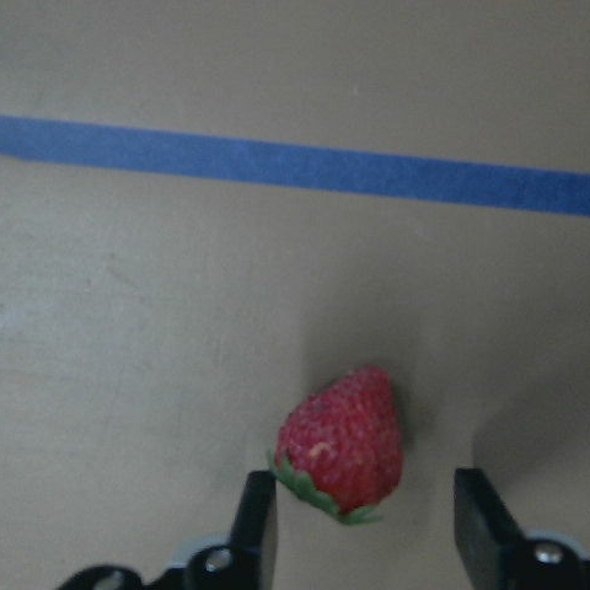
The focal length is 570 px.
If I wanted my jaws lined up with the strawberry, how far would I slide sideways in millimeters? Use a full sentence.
Relative to the jaws, the side-to-side position of the strawberry is 8mm to the left.

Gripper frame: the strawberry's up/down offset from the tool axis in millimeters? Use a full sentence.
Seen from the wrist camera, the strawberry sits off the gripper axis vertically, at 23mm up.

